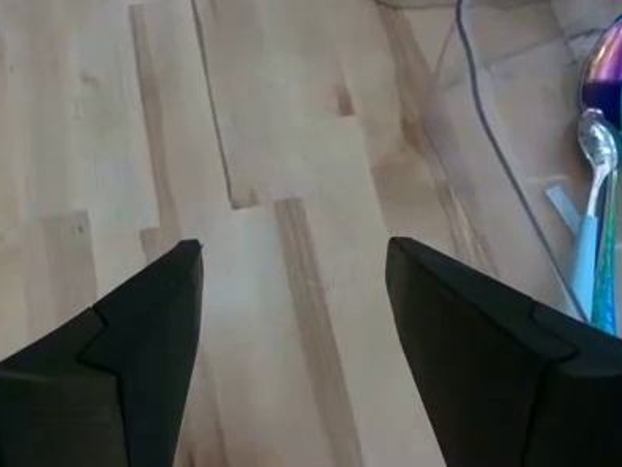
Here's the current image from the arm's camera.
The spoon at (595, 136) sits 270 mm from the gripper's fingertips.
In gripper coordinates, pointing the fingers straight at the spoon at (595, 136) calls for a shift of 187 mm to the right and 25 mm down.
